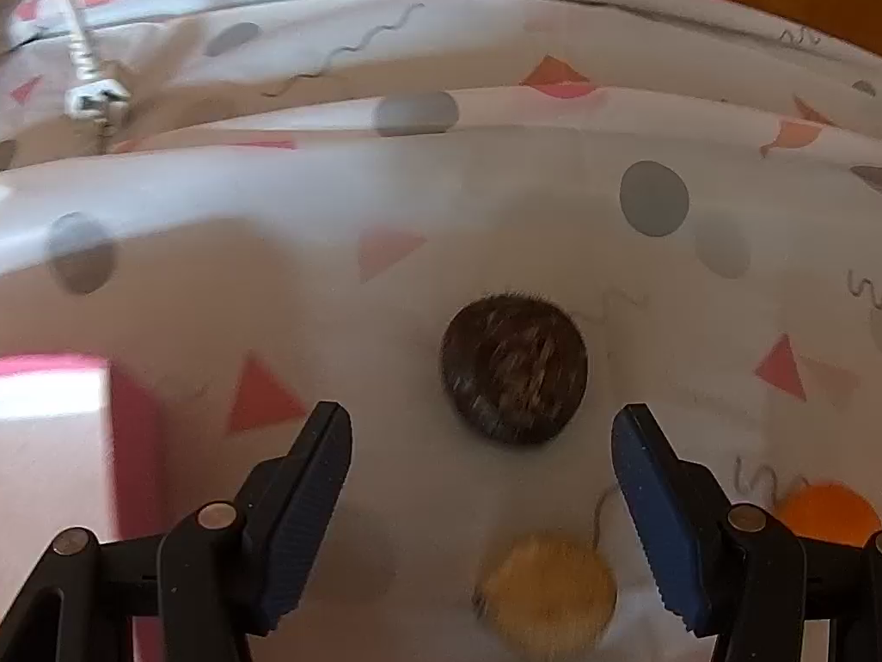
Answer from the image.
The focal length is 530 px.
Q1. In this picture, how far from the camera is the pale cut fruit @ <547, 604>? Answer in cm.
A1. approximately 11.0 cm

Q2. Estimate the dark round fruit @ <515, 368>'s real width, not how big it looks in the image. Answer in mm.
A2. approximately 42 mm

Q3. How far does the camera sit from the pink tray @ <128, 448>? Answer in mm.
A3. approximately 112 mm

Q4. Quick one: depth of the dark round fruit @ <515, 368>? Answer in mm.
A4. approximately 142 mm

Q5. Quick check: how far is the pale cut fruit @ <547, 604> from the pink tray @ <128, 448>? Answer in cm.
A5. approximately 11.5 cm

